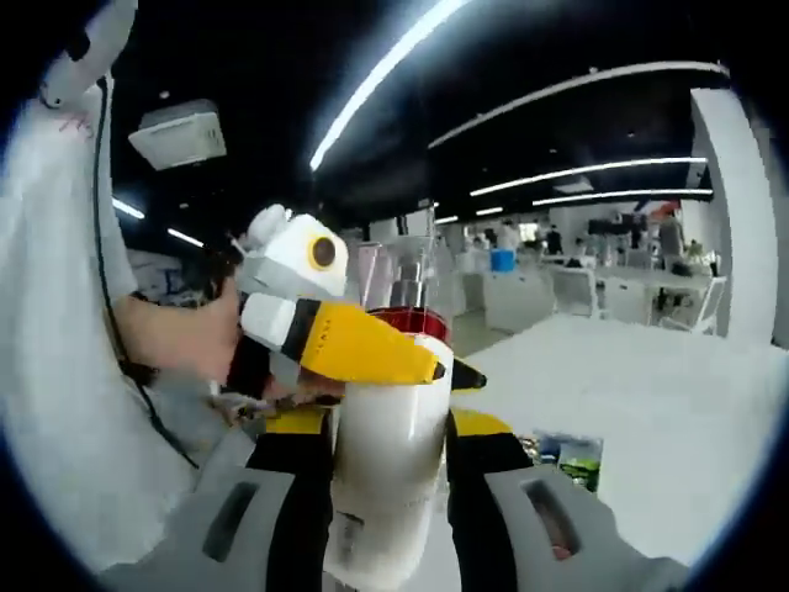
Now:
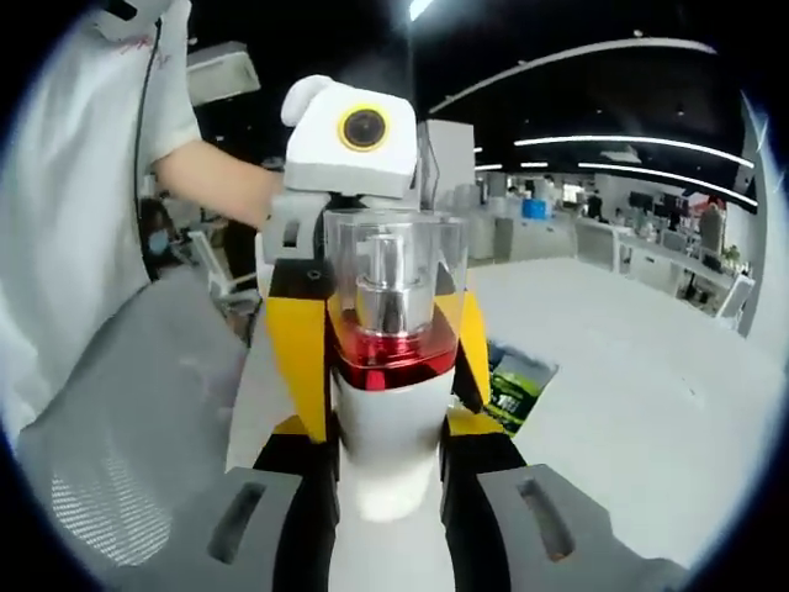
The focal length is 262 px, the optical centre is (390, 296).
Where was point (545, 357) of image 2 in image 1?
[589, 434]
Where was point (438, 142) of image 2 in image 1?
hidden
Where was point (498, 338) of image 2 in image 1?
[542, 427]
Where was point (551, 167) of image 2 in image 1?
[506, 210]
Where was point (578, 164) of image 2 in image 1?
[533, 203]
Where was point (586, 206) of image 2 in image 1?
[545, 243]
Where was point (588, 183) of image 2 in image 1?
[544, 218]
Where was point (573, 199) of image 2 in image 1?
[532, 237]
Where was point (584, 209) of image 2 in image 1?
[545, 246]
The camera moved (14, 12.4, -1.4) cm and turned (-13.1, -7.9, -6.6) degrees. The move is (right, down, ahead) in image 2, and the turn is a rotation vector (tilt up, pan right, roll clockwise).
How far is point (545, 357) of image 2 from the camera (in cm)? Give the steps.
Same point in image 1: (589, 434)
Lens distortion: too large to triangulate
Depth ≈ 33.9 cm
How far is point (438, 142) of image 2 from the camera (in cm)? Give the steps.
Same point in image 1: hidden, so can't triangulate
Depth ≈ 411.0 cm
